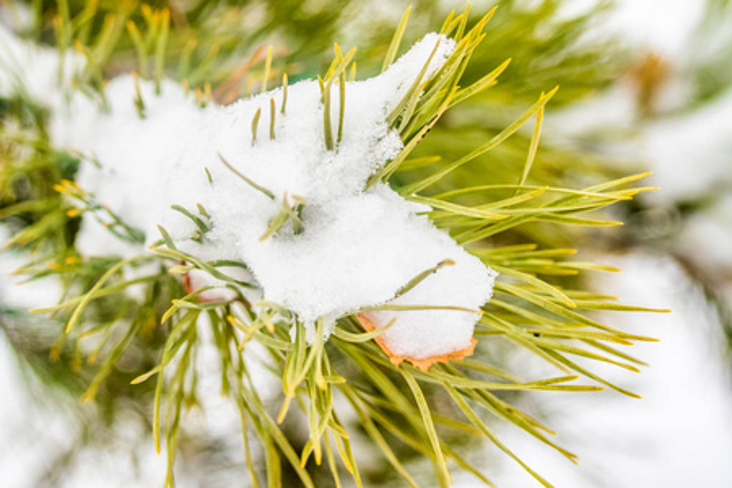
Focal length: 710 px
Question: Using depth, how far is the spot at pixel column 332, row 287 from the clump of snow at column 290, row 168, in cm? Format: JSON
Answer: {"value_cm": 3.1}

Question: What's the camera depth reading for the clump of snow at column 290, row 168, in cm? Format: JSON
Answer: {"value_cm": 17.5}

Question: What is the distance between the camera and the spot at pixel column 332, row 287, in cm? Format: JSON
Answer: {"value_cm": 17.6}

